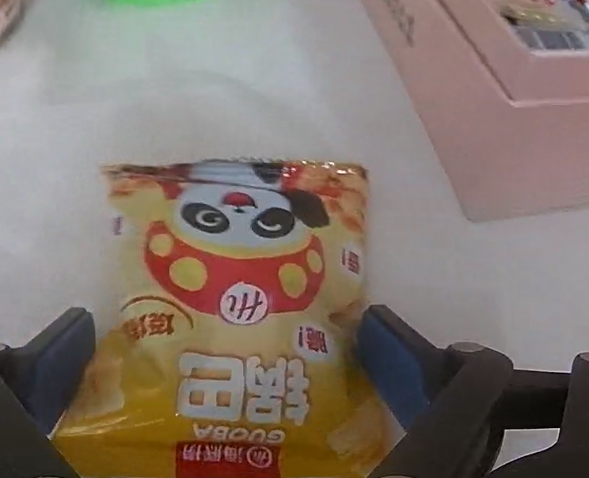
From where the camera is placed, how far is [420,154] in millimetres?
214

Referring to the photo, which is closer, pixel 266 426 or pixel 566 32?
pixel 266 426

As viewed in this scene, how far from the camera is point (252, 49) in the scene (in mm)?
253

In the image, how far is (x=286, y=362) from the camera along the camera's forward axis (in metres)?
0.130

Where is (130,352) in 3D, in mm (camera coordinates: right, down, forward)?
(-35, 25, 124)

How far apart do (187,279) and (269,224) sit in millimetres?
28

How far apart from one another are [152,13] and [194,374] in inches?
8.31

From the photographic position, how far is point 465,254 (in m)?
0.186

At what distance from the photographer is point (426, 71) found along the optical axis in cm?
21.3

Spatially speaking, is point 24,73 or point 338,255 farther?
point 24,73

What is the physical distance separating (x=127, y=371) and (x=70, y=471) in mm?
58

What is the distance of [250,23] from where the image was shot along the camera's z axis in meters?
0.267

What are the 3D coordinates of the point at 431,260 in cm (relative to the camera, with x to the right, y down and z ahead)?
(4.3, 0.7, 18.4)

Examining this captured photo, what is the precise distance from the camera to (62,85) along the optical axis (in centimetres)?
23.4

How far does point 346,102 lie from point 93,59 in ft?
0.378

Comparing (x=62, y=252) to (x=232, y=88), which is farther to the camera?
(x=232, y=88)

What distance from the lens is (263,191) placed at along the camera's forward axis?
0.162 metres
